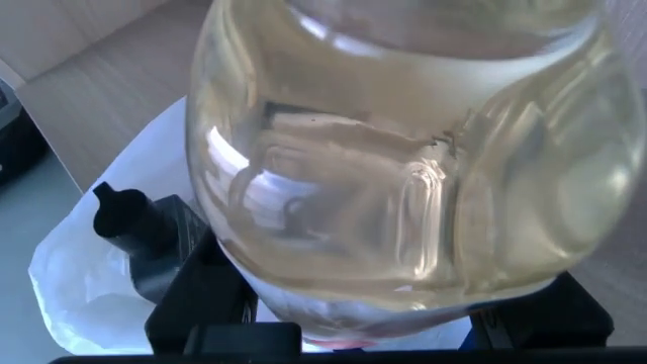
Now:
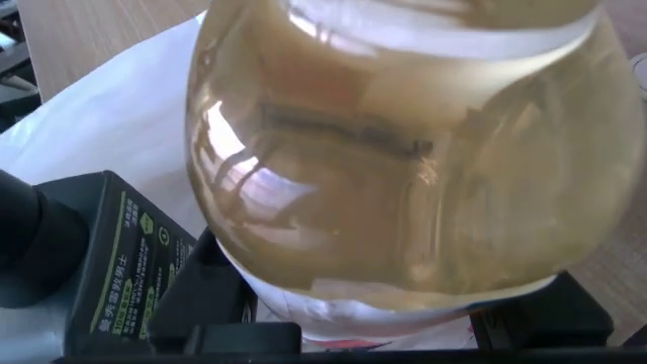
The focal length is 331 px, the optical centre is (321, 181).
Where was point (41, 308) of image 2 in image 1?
[162, 262]
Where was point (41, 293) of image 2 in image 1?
[161, 255]
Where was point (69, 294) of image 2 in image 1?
[173, 254]
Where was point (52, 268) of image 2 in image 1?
[164, 242]
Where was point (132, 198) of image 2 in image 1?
[183, 211]
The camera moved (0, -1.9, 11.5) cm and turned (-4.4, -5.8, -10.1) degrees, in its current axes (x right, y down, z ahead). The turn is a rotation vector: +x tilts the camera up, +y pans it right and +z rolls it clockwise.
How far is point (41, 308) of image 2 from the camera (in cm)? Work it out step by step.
In image 1: (162, 262)
Lens distortion: small
Without the rotation = (162, 262) rotated by (4.4, 5.8, 10.1) degrees = (194, 208)
Parallax in x = 194 - 41 = 153 px
Pixels from centre = 194 - 321 = -127 px
Depth = (focal length · move right - pixels from centre · move ahead) / parallax = (331 · 0 - (-127) · 11.5) / 153 = (0 - (-1460.5)) / 153 = 1460.5 / 153 = 9.5 cm
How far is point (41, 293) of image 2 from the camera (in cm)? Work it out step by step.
In image 1: (161, 255)
Lens distortion: small
Without the rotation = (161, 255) rotated by (4.4, 5.8, 10.1) degrees = (194, 202)
Parallax in x = 194 - 41 = 153 px
Pixels from centre = 194 - 321 = -127 px
Depth = (focal length · move right - pixels from centre · move ahead) / parallax = (331 · 0 - (-127) · 11.5) / 153 = (0 - (-1460.5)) / 153 = 1460.5 / 153 = 9.5 cm
